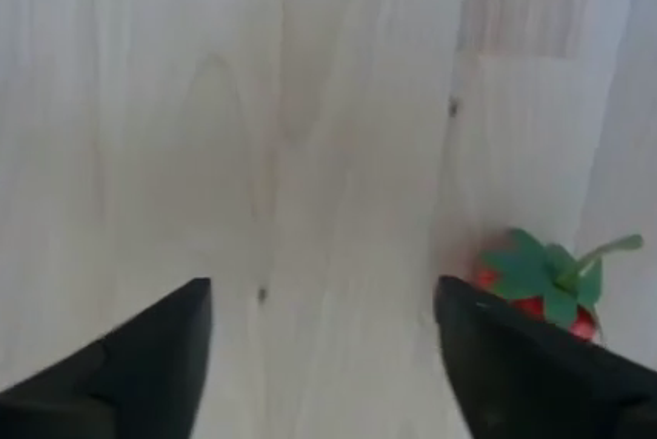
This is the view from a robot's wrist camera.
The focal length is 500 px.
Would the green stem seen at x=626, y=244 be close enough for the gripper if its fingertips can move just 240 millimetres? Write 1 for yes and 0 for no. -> 1
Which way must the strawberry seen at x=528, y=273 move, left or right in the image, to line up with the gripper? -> left
